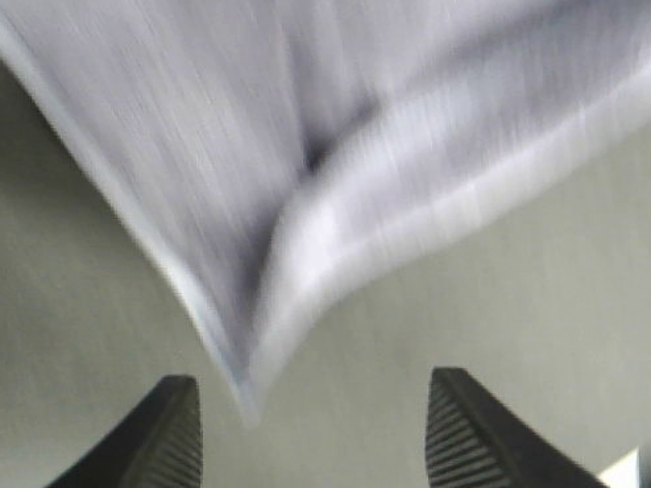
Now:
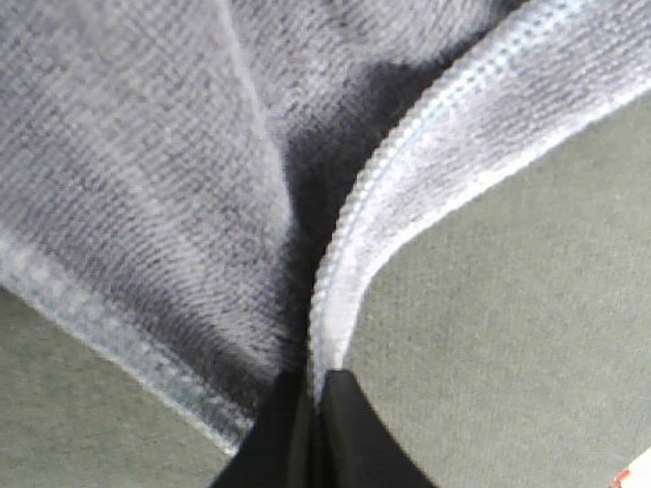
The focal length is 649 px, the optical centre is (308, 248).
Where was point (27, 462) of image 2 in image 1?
[62, 381]
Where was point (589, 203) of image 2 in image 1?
[528, 257]
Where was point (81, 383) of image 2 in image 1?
[124, 319]
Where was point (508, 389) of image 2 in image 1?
hidden
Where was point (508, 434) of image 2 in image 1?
hidden
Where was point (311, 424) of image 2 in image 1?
on the gripper
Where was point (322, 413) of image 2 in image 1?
on the gripper
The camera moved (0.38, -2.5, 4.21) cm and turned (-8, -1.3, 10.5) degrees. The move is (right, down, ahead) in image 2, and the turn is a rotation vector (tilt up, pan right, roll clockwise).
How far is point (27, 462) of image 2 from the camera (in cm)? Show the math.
Match in image 1: (62, 381)
Lens distortion: small
Without the rotation = (62, 381) rotated by (8, 1.3, -10.5) degrees = (103, 328)
Shift in y = 328 - 462 = -134 px
Pixels from centre = 328 - 248 = 80 px
Depth = (focal length * move down - pixels from centre * move ahead) / shift = (649 * (-2.5) - 80 * 4.21) / (-134) = (-1622.5 - 336.8) / (-134) = -1959.3 / (-134) = 14.6 cm
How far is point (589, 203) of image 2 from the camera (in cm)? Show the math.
Match in image 1: (528, 257)
Lens distortion: small
Without the rotation = (528, 257) rotated by (8, 1.3, -10.5) degrees = (537, 124)
Shift in y = 124 - 203 = -79 px
Pixels from centre = 124 - 248 = -124 px
Depth = (focal length * move down - pixels from centre * move ahead) / shift = (649 * (-2.5) - (-124) * 4.21) / (-79) = (-1622.5 - (-522.04)) / (-79) = -1100.46 / (-79) = 13.9 cm
